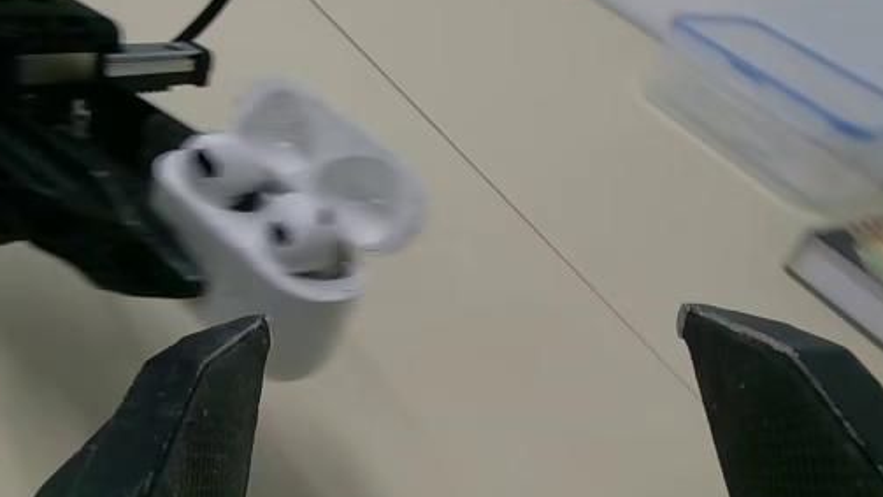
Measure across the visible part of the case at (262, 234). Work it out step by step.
Actual size ≈ 4.7 cm
Edge pixels: (200, 303), (358, 130)
Size in the image = √((358 - 200)² + (303 - 130)²) = 234 px
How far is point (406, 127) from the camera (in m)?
0.48
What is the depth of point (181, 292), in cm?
13.4
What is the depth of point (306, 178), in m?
0.14
